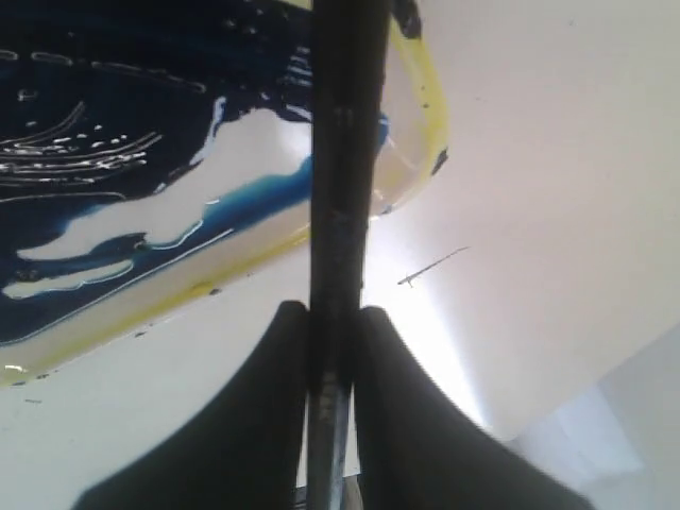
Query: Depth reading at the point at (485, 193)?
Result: around 218mm
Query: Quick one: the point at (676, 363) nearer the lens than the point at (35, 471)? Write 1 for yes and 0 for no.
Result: 0
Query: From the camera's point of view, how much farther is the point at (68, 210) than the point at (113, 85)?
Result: around 25mm
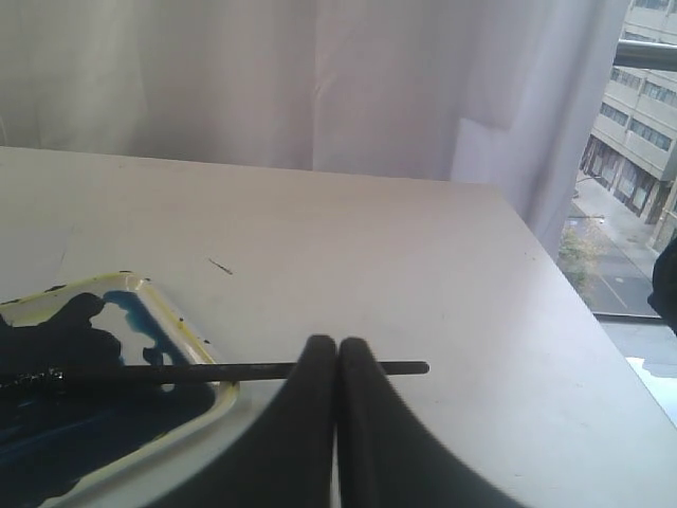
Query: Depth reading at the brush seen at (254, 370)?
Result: around 374mm
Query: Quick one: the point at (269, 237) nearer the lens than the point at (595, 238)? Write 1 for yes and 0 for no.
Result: 1
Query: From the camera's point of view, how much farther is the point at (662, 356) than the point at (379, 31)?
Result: around 902mm
